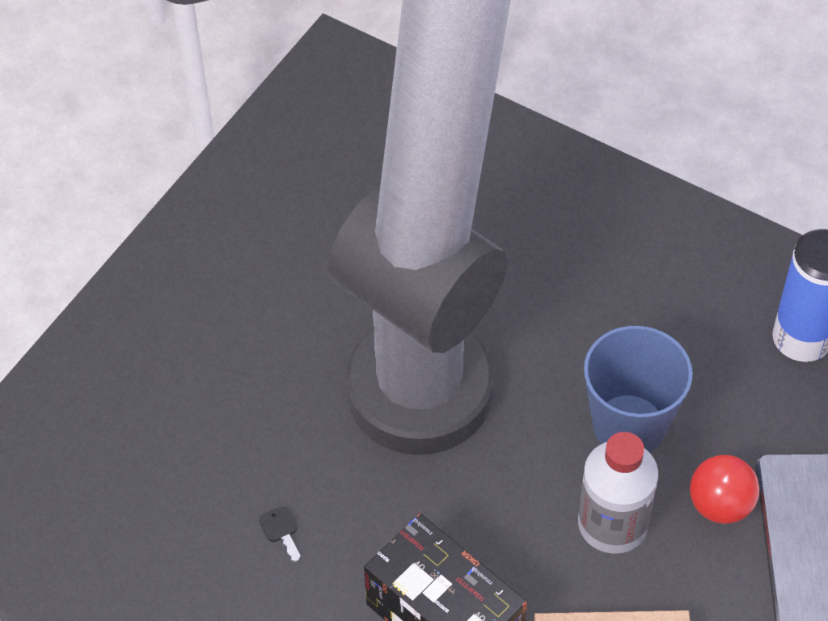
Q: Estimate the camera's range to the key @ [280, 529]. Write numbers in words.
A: One hundred sixty centimetres.
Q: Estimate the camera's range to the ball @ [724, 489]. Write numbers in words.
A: One hundred fifty-six centimetres.
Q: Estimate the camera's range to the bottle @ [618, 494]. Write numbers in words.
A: One hundred fifty-two centimetres.
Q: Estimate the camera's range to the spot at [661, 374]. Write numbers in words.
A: One hundred sixty-three centimetres.
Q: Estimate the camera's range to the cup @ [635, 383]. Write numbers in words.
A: One hundred sixty-six centimetres.
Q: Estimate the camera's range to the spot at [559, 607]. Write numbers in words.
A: One hundred fifty-six centimetres.
